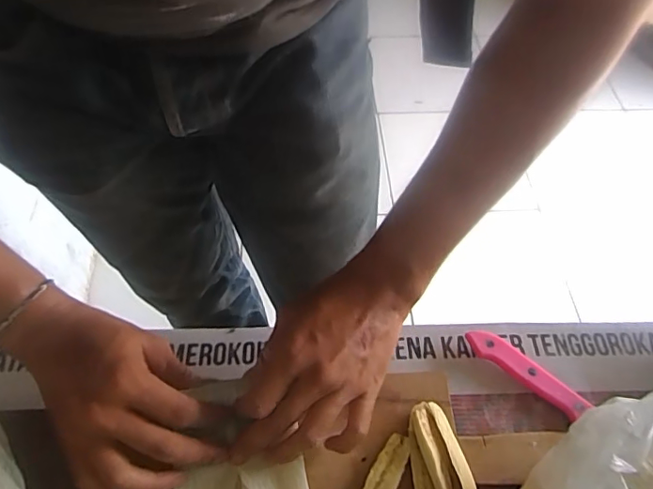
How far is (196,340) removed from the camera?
0.449 m

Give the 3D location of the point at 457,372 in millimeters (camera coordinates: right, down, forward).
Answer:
(108, 106, 427)

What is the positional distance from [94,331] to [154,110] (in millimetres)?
177

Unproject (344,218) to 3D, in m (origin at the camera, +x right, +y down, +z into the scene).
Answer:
(0.018, -0.026, 0.537)

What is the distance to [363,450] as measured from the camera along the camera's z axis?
381 millimetres

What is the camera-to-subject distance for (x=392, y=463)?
36.7cm

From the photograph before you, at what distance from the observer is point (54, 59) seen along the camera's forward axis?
0.384 m

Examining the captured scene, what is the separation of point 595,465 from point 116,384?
28.5cm

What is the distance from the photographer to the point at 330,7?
1.417 feet

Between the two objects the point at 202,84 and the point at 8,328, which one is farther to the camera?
the point at 202,84

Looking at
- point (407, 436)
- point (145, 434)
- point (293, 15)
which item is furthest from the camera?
point (293, 15)

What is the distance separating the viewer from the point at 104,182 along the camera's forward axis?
0.486 m

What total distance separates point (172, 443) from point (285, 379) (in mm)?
85

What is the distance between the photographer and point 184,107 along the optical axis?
422mm

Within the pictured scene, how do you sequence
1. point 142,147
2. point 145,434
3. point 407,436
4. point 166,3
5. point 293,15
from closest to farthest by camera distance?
point 166,3 → point 145,434 → point 407,436 → point 293,15 → point 142,147

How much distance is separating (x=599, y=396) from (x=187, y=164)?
440 millimetres

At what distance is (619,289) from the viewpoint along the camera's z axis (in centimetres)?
205.3

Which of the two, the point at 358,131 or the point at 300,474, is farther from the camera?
the point at 358,131

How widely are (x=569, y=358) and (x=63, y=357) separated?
0.391 meters

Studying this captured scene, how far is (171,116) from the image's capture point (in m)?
0.427

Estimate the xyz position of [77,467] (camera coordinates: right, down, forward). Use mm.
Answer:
(-164, 147, 346)

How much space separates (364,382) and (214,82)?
9.94 inches

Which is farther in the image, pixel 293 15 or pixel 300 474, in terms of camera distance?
pixel 293 15
